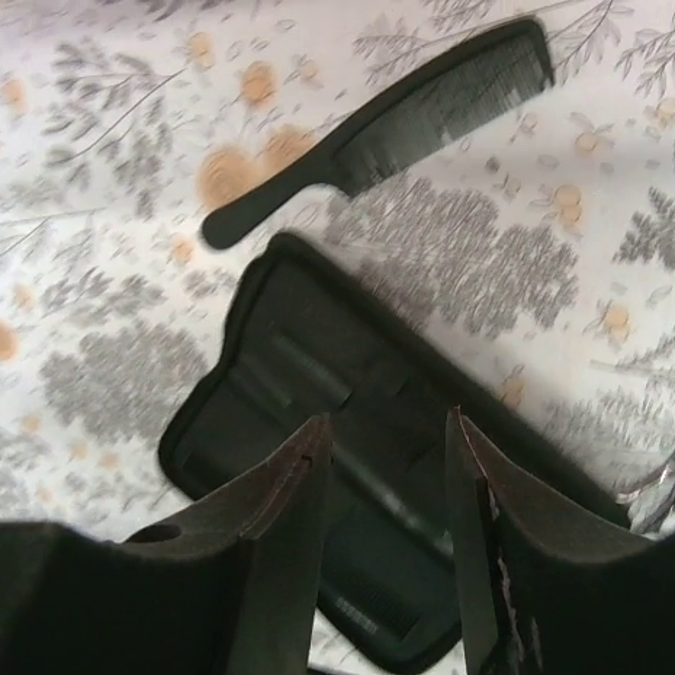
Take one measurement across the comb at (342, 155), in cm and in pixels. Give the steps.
Actual size: about 20.1 cm
Opposite edges: (203, 234), (544, 43)
Size in the image = sqrt((544 - 203)^2 + (234 - 43)^2) = 391 px
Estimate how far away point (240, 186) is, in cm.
30.9
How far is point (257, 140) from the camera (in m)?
0.297
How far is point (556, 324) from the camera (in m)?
0.276
